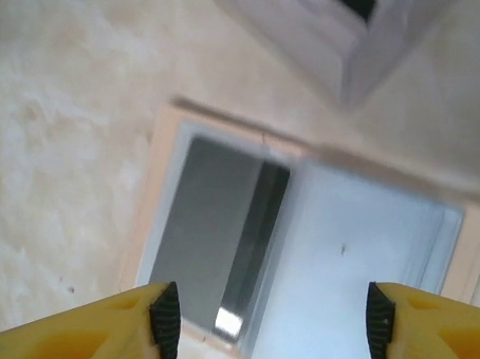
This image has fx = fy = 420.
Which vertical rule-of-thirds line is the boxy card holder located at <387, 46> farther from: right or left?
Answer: left
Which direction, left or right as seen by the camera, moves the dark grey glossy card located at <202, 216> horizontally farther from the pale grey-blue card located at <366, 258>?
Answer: left
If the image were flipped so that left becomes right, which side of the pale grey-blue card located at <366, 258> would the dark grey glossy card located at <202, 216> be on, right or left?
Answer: right
